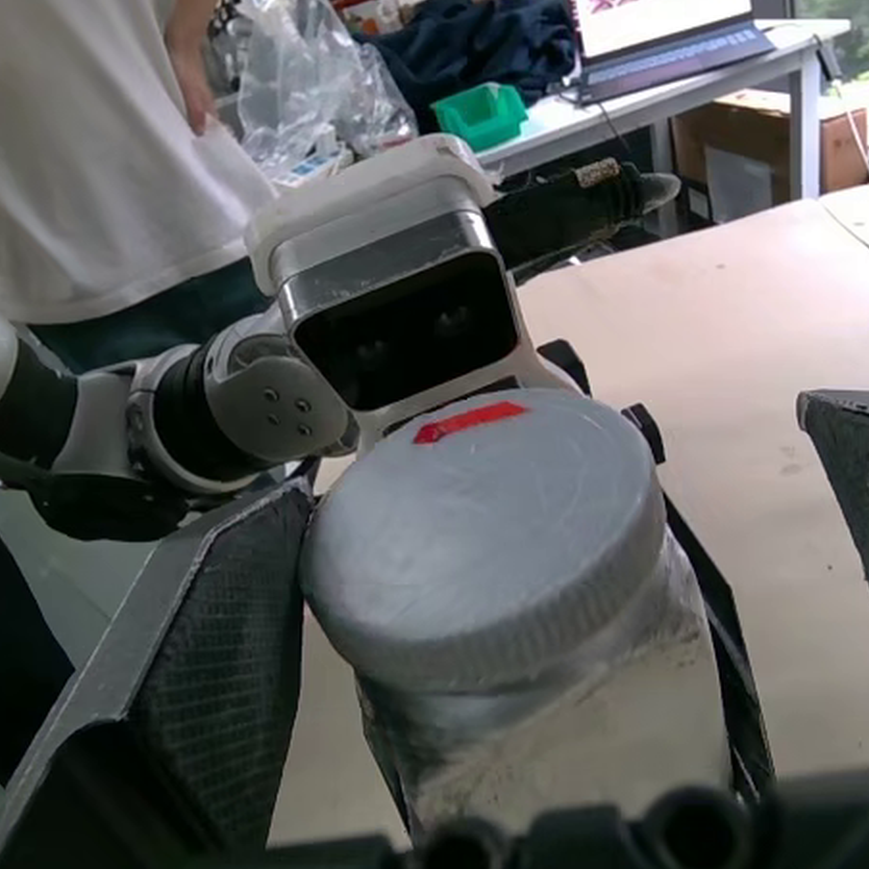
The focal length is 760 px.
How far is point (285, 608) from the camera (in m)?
0.086
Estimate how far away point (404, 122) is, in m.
1.532
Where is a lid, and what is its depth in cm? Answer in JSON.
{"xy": [481, 527], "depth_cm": 9.0}
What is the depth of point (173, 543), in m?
0.075
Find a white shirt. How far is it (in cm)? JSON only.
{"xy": [56, 124], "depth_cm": 94.8}
